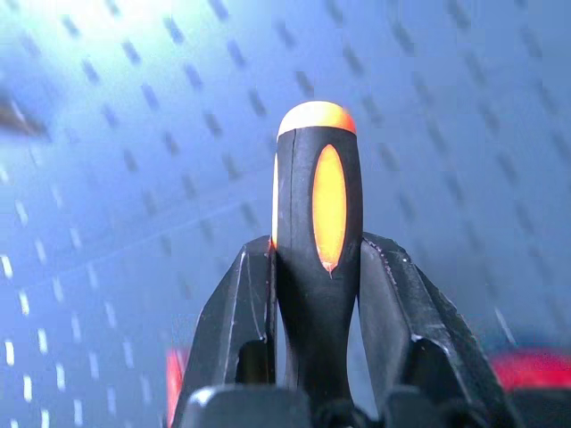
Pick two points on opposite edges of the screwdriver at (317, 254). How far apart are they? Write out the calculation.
Actual span ≈ 2.0 cm
Edge pixels: (277, 253), (359, 256)
Apparent span = √((359 - 277)² + (256 - 253)²) = 82 px
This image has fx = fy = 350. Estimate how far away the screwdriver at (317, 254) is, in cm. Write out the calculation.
Depth = focal length · actual span / apparent span = 350 · 2.0 / 82 = 8.5 cm
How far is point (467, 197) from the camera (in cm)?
16.4
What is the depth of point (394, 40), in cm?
16.3
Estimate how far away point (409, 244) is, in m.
0.171
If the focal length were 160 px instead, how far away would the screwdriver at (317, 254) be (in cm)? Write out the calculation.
Depth = focal length · actual span / apparent span = 160 · 2.0 / 82 = 3.9 cm
